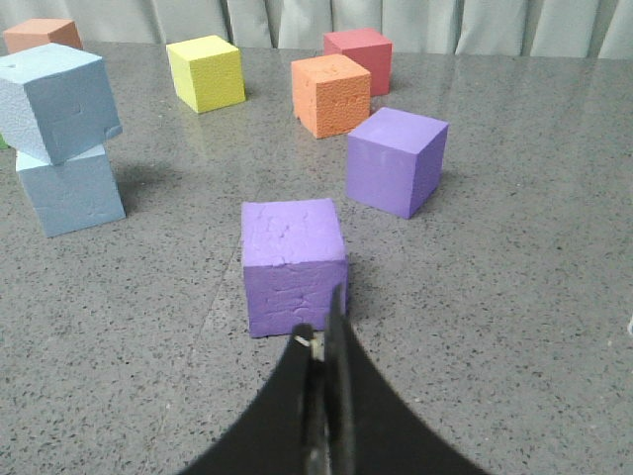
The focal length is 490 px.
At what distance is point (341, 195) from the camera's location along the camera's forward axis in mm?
419

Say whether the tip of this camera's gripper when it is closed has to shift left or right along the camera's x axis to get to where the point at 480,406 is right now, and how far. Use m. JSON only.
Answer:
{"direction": "right", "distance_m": 0.086}

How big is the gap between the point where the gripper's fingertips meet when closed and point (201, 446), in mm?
163

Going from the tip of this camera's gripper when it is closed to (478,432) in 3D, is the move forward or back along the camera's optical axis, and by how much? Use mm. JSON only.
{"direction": "forward", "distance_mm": 133}

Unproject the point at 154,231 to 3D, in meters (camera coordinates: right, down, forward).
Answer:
(-0.124, 0.004, 0.383)

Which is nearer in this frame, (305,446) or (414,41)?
(305,446)

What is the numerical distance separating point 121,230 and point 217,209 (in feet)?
0.25

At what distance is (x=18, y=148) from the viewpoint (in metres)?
0.36

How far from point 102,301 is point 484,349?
0.801 feet

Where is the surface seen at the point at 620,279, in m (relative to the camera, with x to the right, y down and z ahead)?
(0.209, 0.036, 0.334)

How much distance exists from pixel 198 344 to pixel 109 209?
15.4 centimetres

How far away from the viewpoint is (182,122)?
1.743 ft

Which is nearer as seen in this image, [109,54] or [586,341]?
[586,341]

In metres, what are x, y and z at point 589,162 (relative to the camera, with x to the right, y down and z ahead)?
(0.255, -0.058, 0.454)

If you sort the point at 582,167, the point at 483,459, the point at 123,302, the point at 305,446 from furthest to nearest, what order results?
the point at 582,167 > the point at 123,302 > the point at 483,459 > the point at 305,446

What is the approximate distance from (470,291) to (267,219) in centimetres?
14.5

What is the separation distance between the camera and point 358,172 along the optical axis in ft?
1.28

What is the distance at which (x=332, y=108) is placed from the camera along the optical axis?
483 millimetres

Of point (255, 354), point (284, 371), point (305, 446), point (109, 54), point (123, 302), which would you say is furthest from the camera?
point (109, 54)

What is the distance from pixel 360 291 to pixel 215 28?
539mm

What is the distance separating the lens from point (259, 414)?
7.7 centimetres

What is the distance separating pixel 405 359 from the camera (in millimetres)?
285

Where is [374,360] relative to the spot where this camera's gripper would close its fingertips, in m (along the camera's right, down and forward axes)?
(0.033, 0.047, 0.168)

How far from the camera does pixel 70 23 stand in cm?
62.3

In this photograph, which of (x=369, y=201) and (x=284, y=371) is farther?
(x=369, y=201)

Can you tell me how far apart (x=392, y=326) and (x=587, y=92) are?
0.45 metres

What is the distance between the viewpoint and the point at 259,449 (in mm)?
67
